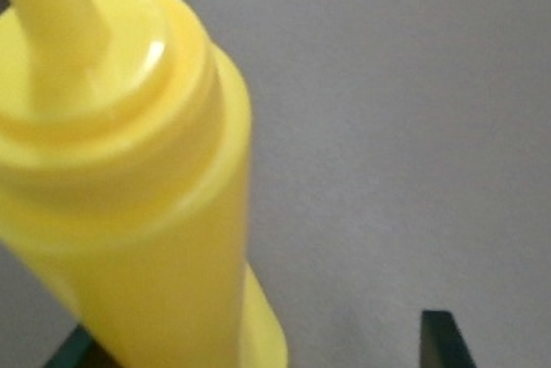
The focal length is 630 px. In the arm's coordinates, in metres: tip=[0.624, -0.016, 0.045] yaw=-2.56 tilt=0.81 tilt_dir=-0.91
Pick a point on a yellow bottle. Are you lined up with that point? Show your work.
Yellow bottle: pixel (103, 118)
Going straight down, the gripper lands at: (276, 333)
Gap right in the picture: about -0.007 m
Gap up in the picture: about -0.011 m (as if seen from straight overhead; perspective puts the point's pixel above the landing spot)
Picture right, in the arm's axes = (cos(yaw), sin(yaw)) = (cos(-2.56), sin(-2.56)) = (-0.836, -0.549)
Picture up, in the arm's axes = (-sin(yaw), cos(yaw)) = (0.549, -0.836)
Move = gap right * picture right + gap up * picture up = -0.007 * (-0.836, -0.549) + (-0.011) * (0.549, -0.836) = (0.000, 0.013) m
New position = tip + move = (0.624, -0.016) + (0.000, 0.013) = (0.624, -0.003) m
Distance to move = sqrt(0.000^2 + 0.013^2) = 0.013 m
Lined up (within 0.02 m)? 0.013 < 0.02, so yes
